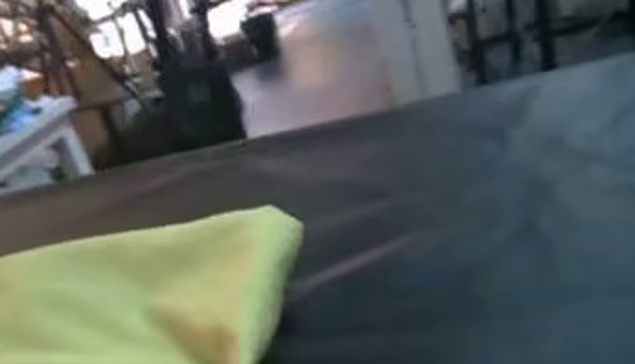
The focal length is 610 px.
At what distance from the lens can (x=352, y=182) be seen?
40.8cm

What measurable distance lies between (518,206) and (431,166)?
8.0 cm

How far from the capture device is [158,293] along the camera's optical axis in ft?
0.89

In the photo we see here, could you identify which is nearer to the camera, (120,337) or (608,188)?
(120,337)

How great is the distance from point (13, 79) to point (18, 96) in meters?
0.03

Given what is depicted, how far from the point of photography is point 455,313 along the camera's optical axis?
0.26 metres

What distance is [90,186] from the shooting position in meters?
0.56

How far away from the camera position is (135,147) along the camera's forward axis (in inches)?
76.04

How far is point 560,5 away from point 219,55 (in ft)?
6.88

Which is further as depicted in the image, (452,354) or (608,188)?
(608,188)

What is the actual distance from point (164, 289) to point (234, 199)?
171mm

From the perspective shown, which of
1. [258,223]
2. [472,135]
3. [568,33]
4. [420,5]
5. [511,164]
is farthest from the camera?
[568,33]

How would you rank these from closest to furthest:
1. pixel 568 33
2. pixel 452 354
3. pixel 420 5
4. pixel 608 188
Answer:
pixel 452 354 → pixel 608 188 → pixel 420 5 → pixel 568 33

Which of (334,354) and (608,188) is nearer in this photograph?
(334,354)

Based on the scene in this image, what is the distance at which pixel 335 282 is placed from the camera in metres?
0.30

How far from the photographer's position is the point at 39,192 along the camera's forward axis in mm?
597

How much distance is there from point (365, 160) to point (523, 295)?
0.622 ft

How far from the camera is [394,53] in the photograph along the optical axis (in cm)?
111.6

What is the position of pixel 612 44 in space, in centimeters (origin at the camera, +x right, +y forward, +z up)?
(123.2, 290.3, 57.2)

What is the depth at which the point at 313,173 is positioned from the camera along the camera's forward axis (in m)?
0.44

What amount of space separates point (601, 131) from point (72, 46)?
137.11 inches

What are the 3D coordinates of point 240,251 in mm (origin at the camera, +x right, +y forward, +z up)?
(-35, 271, -31)

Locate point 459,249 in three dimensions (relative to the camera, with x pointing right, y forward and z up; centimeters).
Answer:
(6.6, 30.6, -3.3)
